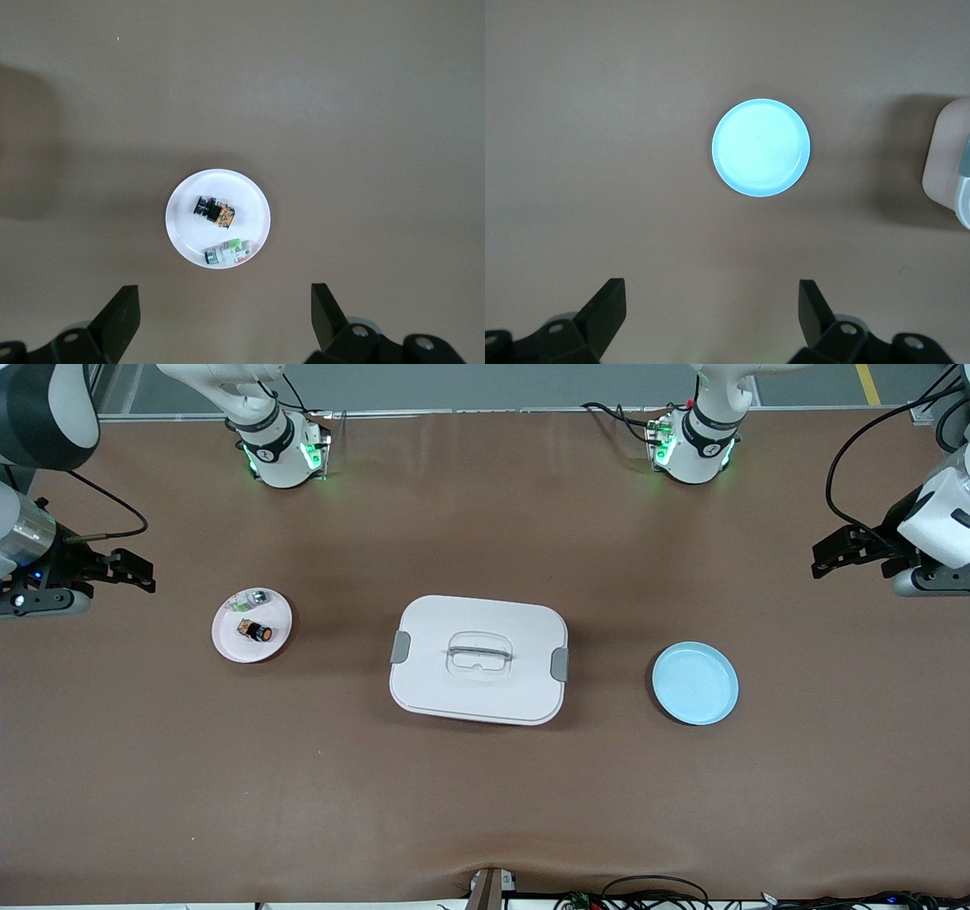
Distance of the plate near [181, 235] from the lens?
About 533 mm
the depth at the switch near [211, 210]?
About 497 mm
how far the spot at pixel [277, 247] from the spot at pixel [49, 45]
About 514 mm
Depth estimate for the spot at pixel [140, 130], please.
About 498 mm
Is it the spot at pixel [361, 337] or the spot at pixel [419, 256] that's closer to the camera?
The spot at pixel [361, 337]
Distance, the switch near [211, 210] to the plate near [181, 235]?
About 84 mm
